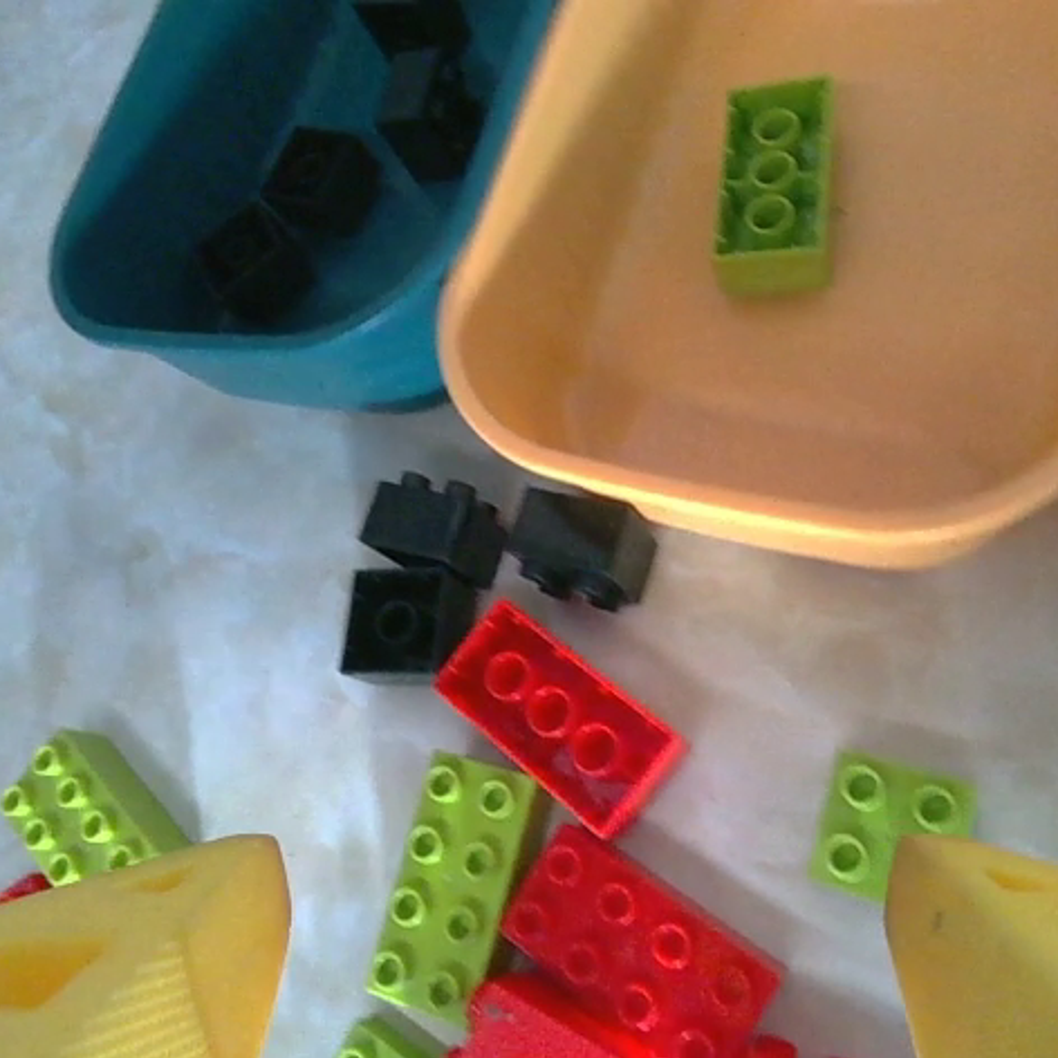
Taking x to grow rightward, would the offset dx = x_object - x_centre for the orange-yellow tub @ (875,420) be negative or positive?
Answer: positive
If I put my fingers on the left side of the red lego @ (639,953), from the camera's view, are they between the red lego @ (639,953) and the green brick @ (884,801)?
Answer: no
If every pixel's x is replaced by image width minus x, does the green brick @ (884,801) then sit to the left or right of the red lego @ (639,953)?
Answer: left
